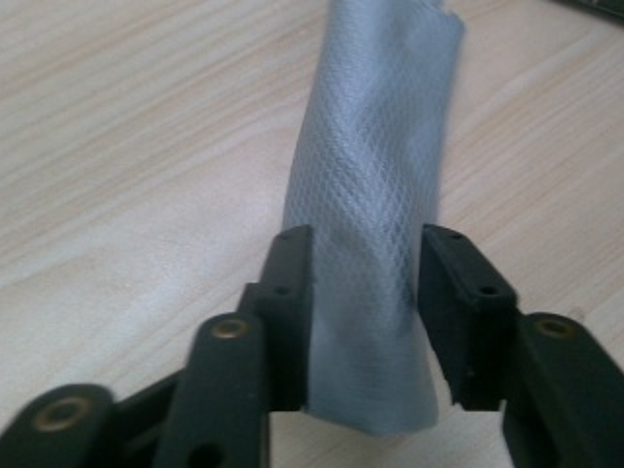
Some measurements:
I'd like the distance from the camera to the cloth @ (371, 195).
1) 6.7 centimetres
2) 9.5 centimetres
-> 2)
Depth-wise, which is further back, pixel (453, 96) or pixel (381, 363)?
1) pixel (453, 96)
2) pixel (381, 363)
-> 1)
Quick one: depth of pixel (281, 375)?
1) 7.3 centimetres
2) 5.1 centimetres
-> 1)
How far does the camera sit from pixel (153, 377)?
1) 32.7 centimetres
2) 20.9 centimetres
3) 13.3 centimetres
-> 3)
Find out if pixel (4, 233) is farther than 9 centimetres from the camera
1) Yes
2) No
-> 1)
Distance of pixel (470, 164) from the lens?
1) 6.8 centimetres
2) 14.9 centimetres
-> 2)
